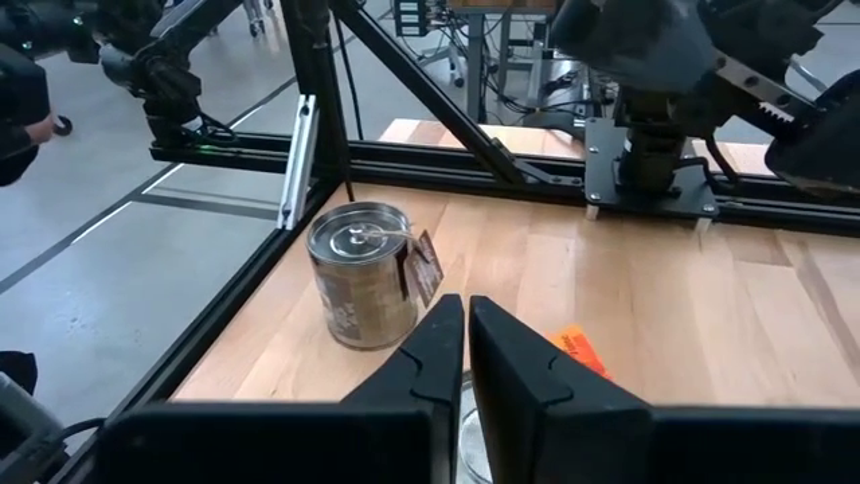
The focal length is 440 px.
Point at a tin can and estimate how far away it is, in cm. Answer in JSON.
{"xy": [359, 242], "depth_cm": 30.7}
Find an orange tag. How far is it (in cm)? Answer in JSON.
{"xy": [571, 334], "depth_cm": 21.3}
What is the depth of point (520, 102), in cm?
238.1
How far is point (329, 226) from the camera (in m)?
0.323
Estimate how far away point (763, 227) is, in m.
0.433
